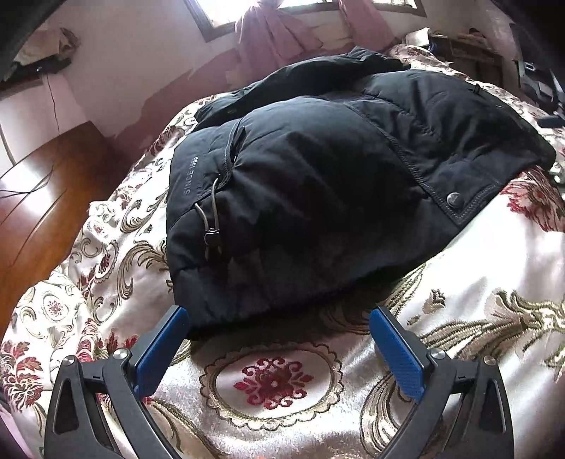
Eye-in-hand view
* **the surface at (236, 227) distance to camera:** 130 mm
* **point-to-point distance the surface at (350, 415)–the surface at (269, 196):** 143 mm
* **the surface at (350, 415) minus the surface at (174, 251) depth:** -40 mm
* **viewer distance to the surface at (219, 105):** 317 mm
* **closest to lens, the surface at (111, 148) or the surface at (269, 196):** The surface at (269, 196)
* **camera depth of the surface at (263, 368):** 123 mm
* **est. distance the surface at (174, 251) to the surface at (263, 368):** 96 mm
